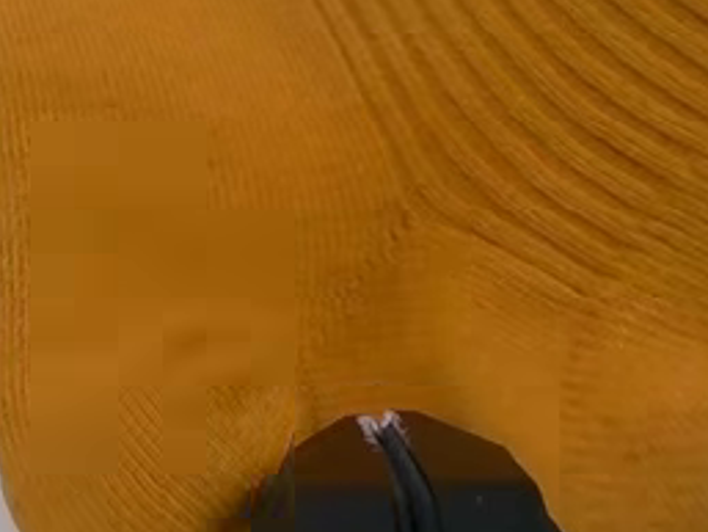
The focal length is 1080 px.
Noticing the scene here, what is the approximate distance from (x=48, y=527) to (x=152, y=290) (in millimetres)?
25

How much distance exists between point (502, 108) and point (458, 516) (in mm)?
54

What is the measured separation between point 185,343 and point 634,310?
4.2cm

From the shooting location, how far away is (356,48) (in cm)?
12.1

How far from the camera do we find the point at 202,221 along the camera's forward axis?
111 mm

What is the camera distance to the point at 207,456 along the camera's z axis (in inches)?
3.75

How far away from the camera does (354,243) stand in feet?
0.361

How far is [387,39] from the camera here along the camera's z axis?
121 mm

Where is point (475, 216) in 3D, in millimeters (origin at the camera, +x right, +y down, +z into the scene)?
(12, -5, 109)

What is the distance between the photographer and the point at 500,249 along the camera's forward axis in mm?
108

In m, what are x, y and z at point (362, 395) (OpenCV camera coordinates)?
(0.001, 0.012, 0.100)

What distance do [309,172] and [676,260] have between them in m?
0.038

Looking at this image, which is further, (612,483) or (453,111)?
(453,111)

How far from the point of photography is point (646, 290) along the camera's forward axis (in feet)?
0.332

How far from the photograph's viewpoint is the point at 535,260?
106 mm

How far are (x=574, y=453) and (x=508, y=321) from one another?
1.5cm

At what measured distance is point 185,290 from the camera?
0.107m

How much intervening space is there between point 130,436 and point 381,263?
30 millimetres

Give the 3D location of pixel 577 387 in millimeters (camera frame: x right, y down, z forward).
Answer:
(20, 11, 98)
